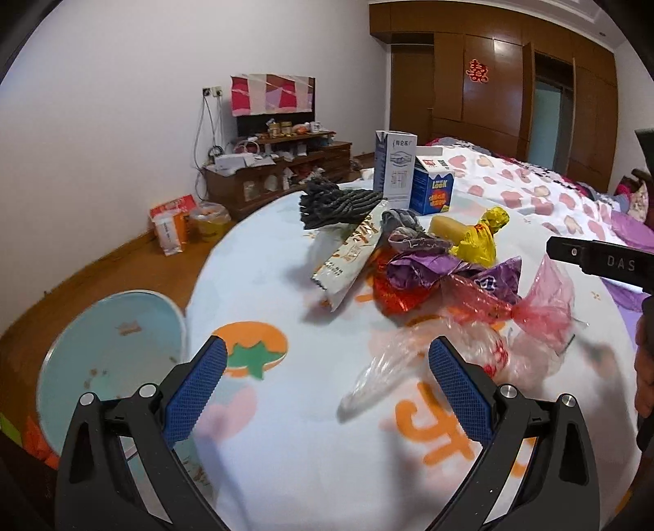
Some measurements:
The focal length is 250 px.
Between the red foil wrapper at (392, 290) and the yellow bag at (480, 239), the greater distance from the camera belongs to the yellow bag.
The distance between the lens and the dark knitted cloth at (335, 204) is 222 mm.
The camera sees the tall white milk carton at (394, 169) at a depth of 353 mm.
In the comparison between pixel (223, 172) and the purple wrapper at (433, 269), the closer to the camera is the purple wrapper at (433, 269).
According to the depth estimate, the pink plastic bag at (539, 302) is 136 mm from the camera.
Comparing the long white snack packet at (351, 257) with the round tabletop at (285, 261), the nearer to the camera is the long white snack packet.
